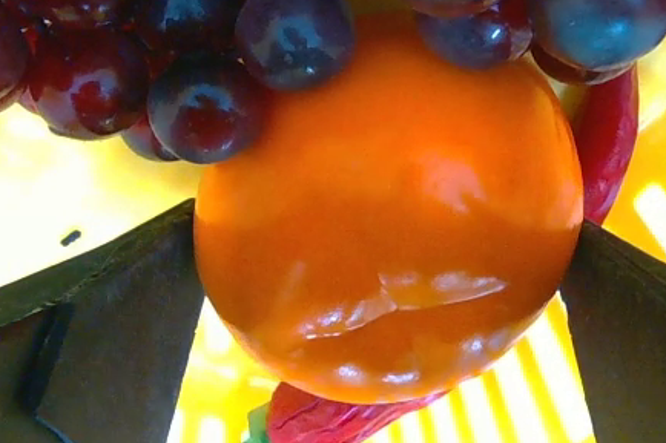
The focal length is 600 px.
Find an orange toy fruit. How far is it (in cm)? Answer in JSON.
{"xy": [384, 242], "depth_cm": 10.2}
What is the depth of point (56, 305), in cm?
8.0
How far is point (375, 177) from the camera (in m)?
0.10
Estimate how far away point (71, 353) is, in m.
0.08
